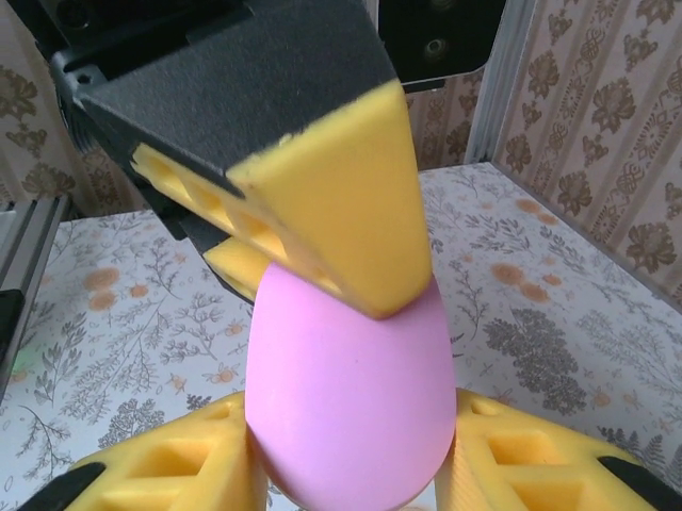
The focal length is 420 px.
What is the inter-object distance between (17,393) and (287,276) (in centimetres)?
42.7

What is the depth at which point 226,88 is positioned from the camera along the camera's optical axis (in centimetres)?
7.3

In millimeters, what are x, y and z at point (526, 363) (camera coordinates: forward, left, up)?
(419, -185, -110)

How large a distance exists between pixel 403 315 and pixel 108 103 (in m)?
0.066

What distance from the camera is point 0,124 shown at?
551 millimetres

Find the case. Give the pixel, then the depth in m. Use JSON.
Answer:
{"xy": [341, 394], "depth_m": 0.074}

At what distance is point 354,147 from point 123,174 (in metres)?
0.681

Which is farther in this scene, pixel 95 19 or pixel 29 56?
pixel 29 56

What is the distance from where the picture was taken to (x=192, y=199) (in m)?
0.086

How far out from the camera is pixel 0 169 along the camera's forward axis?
1.918ft

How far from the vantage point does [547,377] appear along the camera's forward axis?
406 millimetres

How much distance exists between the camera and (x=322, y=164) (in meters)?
0.067

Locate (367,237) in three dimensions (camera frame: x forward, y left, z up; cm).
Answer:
(7.2, -0.4, 0.3)

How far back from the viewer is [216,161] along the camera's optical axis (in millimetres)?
66

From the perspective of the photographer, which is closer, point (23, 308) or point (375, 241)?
point (375, 241)

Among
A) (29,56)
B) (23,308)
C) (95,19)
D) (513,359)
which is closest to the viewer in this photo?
(95,19)

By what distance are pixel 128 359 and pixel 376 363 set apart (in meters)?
0.406

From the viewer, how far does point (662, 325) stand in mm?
464
